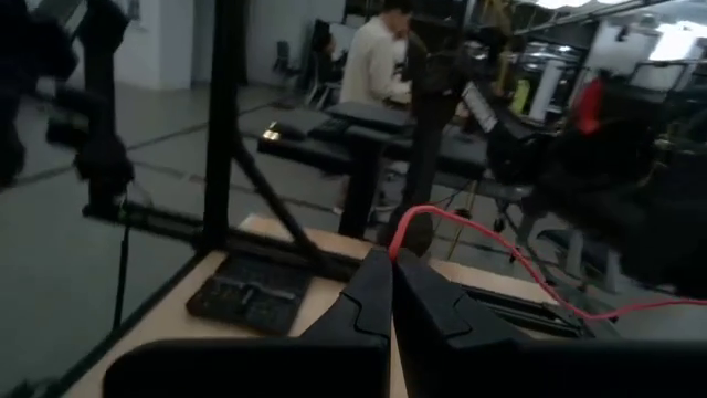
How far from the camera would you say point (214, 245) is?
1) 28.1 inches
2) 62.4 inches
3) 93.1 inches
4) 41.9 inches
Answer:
1
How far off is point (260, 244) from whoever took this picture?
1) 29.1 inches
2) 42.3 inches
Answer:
1
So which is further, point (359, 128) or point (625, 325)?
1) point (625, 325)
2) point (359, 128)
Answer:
1
